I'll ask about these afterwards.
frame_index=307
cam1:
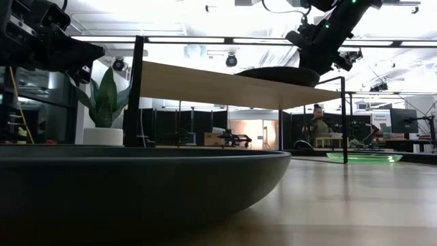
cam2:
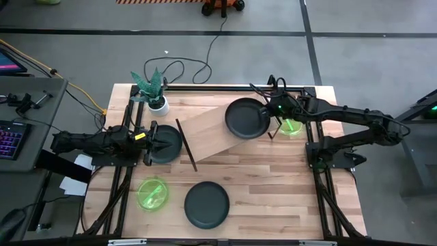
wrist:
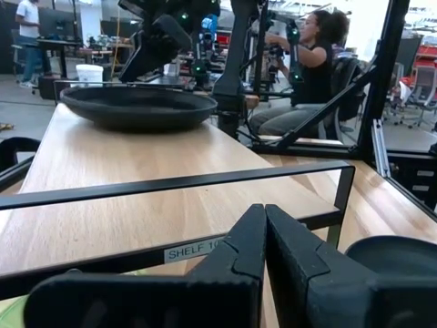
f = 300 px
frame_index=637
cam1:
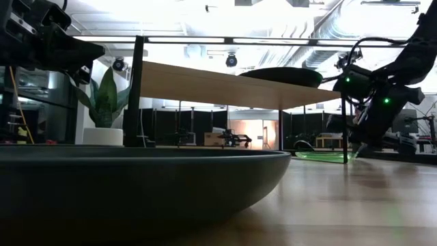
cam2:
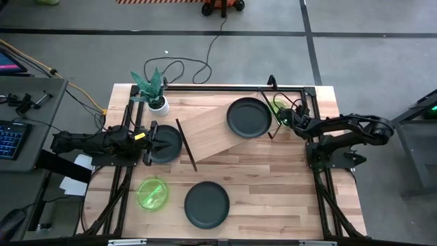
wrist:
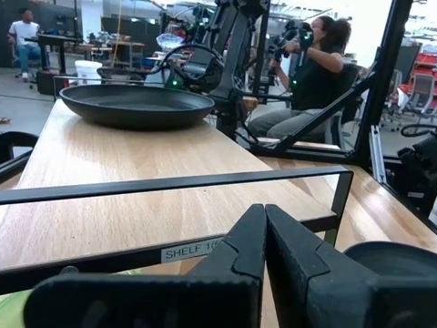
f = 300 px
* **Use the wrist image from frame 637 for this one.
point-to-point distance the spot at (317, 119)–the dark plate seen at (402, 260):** 47.1 centimeters.
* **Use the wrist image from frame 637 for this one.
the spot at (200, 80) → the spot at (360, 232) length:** 41.5 centimeters.
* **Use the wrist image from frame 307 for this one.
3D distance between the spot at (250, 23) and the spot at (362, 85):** 32.5 centimeters.
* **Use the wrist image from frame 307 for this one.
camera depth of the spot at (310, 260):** 6.3 centimeters.
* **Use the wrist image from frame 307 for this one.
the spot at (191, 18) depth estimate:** 47.7 centimeters.
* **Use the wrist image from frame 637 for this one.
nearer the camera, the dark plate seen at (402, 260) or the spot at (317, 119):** The dark plate seen at (402, 260).
